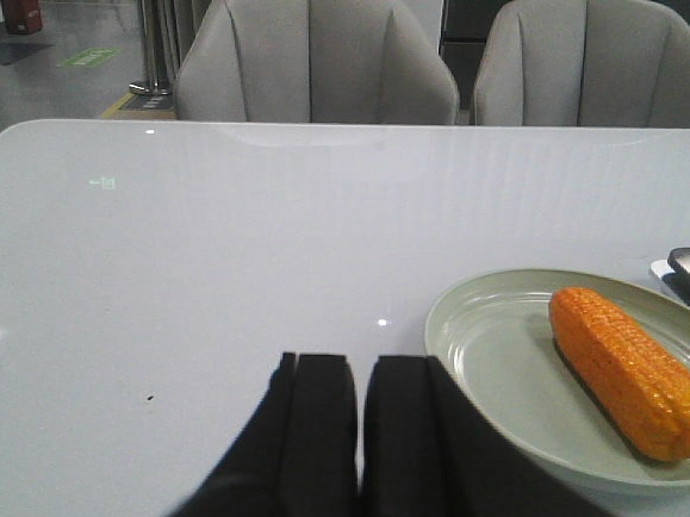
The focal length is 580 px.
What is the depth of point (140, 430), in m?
0.324
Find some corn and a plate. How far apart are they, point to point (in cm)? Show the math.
Corn: at (656, 402), depth ≈ 29.6 cm
Plate: at (489, 330), depth ≈ 40.0 cm
Offset across the image ≈ 6.5 cm
Depth offset = 40.0 - 29.6 = 10.4 cm
Total distance = √(offset across the image² + depth offset²) = √(6.5² + 10.4²) = 12.3 cm
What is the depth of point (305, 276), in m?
0.469
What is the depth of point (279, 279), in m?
0.466
